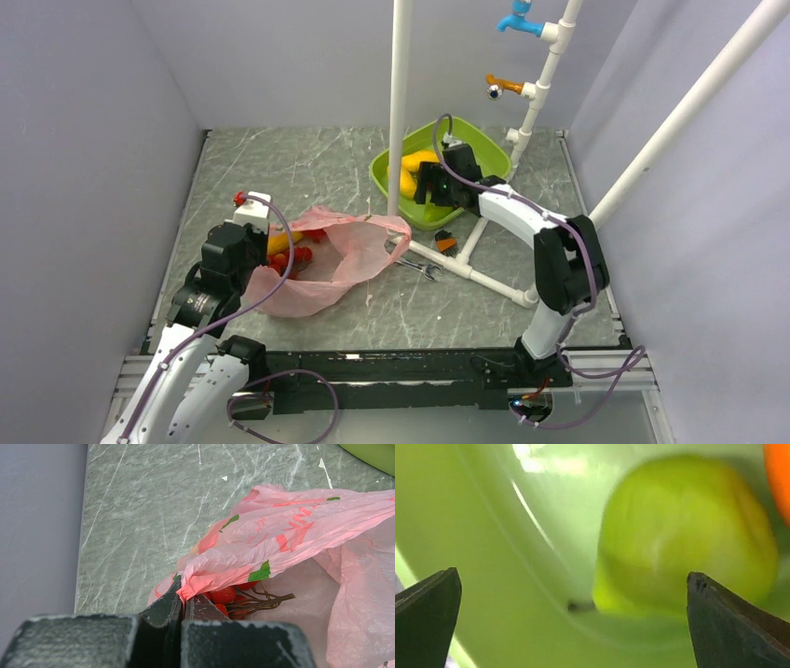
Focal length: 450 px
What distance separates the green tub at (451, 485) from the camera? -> 8.6 in.
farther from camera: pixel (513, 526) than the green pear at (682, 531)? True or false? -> True.
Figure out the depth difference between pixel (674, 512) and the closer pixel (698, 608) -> 1.2 in.
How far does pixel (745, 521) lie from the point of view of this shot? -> 6.5 in.
